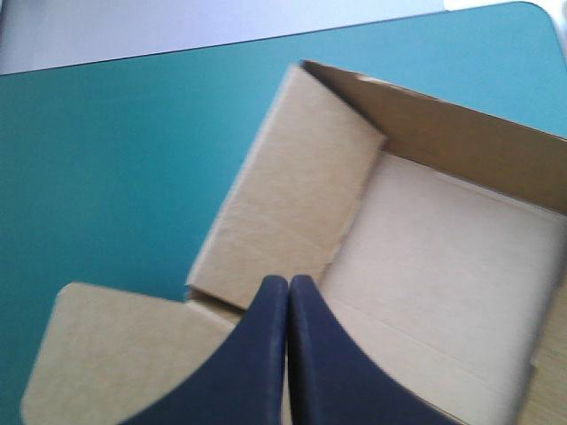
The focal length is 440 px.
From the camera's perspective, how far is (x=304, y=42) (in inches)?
18.28

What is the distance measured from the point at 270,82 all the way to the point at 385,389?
0.414 metres

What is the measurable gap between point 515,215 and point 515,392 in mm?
136

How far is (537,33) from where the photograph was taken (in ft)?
1.359

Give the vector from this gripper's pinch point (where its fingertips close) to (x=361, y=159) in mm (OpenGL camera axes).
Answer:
(66, 59, -246)

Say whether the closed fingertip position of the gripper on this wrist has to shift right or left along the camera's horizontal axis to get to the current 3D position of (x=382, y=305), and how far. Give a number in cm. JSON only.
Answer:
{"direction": "right", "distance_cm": 8.0}

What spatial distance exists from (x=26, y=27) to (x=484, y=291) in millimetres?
596

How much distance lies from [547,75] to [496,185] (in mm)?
122

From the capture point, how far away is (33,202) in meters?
0.467

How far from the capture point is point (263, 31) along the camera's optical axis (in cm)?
47.9

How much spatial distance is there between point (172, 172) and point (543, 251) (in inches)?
13.37

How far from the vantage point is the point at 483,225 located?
36.6 cm

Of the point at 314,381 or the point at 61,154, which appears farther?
the point at 61,154

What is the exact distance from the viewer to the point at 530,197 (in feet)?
1.171

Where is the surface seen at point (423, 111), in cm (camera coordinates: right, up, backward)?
(9.8, 5.6, -30.5)

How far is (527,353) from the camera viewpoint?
1.083 feet

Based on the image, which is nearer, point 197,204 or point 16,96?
point 197,204

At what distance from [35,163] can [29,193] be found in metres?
0.035

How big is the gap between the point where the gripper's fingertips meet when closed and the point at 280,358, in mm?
40

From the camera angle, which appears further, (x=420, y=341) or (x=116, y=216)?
(x=116, y=216)

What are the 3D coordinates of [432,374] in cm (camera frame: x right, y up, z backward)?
(11.4, -13.9, -33.7)

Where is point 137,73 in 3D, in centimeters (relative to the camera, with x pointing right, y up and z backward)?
(-16.3, 13.3, -49.6)

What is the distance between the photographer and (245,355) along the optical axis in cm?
7.9

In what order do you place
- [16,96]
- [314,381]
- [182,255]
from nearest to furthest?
[314,381] < [182,255] < [16,96]

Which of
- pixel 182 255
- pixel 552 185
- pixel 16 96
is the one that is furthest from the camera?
pixel 16 96

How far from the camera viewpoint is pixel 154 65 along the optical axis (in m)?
0.496

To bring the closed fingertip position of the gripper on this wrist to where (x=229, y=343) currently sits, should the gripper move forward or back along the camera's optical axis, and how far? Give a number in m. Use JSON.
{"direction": "back", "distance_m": 0.038}
